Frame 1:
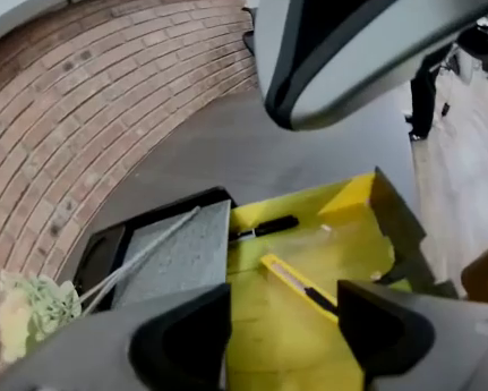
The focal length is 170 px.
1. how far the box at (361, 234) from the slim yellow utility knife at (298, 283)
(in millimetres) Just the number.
83
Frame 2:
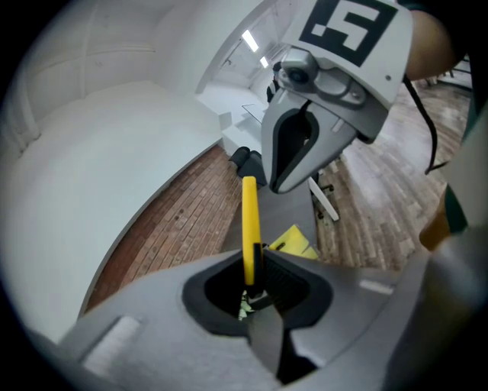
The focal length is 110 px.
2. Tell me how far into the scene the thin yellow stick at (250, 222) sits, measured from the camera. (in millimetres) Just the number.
111
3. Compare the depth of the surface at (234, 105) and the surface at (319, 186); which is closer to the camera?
surface at (319, 186)
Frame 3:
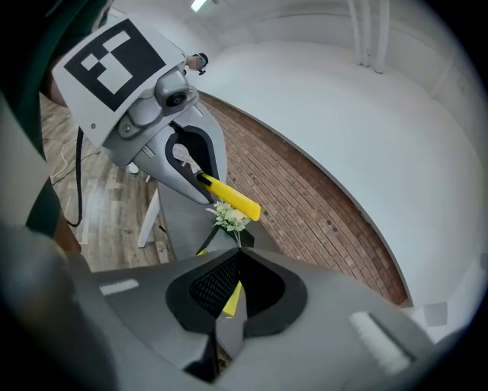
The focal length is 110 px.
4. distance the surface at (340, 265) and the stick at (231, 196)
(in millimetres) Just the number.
1089
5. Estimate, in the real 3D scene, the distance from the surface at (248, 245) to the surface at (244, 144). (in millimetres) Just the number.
1127
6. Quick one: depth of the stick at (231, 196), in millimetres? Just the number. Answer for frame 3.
116
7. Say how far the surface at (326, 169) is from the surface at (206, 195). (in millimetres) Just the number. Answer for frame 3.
892
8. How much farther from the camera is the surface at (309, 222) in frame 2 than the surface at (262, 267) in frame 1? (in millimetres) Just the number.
276
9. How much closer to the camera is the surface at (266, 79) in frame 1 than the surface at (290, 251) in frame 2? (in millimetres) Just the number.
352
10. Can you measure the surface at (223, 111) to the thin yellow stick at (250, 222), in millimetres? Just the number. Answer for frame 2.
1776
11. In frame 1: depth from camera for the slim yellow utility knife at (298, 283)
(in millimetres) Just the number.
138
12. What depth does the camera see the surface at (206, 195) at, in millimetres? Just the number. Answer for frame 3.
126
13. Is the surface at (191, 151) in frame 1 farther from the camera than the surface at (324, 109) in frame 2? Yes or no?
Yes.
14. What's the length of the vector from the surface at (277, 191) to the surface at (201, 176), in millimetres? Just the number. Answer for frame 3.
957
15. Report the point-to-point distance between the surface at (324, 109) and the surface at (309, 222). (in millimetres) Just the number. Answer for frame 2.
456
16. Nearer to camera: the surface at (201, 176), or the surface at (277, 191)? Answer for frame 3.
surface at (201, 176)
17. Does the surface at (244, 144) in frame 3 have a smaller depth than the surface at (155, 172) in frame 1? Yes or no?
No.
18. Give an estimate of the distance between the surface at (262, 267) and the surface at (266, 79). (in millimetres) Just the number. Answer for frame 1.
162
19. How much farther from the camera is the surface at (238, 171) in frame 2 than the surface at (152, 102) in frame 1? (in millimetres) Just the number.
604
